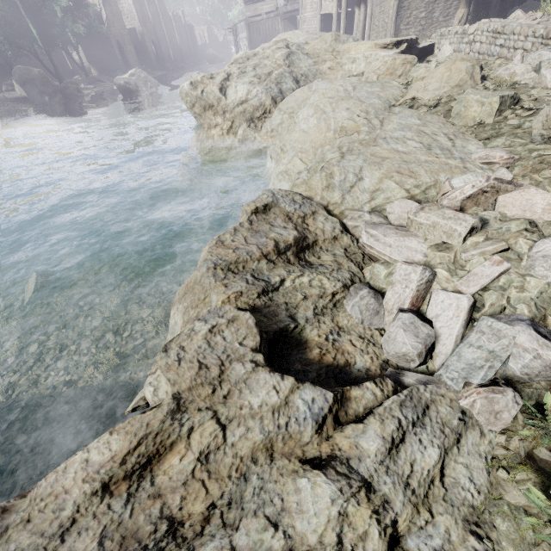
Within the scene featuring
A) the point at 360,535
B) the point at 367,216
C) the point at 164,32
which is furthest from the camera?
the point at 164,32

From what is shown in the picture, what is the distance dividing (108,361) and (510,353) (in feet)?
16.2

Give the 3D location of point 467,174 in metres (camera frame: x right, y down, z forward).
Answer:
(2.59, -1.37, 3.73)

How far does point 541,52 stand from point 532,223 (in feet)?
19.5

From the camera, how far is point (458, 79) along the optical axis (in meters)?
5.77

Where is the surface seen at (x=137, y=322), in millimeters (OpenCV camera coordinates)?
(-2433, 826, 4852)

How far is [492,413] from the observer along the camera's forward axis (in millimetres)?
2080

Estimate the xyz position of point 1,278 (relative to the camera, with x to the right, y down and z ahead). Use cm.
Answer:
(-671, 7, 675)

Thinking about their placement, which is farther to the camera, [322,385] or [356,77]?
[356,77]

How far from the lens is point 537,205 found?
9.17ft

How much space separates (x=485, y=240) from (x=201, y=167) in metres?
9.10

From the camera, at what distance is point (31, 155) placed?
16.7 m

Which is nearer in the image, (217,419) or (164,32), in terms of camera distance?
(217,419)

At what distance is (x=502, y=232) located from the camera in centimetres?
283

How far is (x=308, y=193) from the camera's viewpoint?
4410 millimetres

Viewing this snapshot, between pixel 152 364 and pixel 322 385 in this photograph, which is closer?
pixel 322 385

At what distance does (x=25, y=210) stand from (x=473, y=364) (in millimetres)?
13702

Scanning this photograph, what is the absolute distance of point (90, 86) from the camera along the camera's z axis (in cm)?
3878

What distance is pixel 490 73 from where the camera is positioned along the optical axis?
646 centimetres

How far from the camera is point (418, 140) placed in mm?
4559

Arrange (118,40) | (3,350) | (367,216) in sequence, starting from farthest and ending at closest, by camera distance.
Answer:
(118,40) → (3,350) → (367,216)

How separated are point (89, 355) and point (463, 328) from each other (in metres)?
5.18

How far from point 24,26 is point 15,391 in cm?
4896
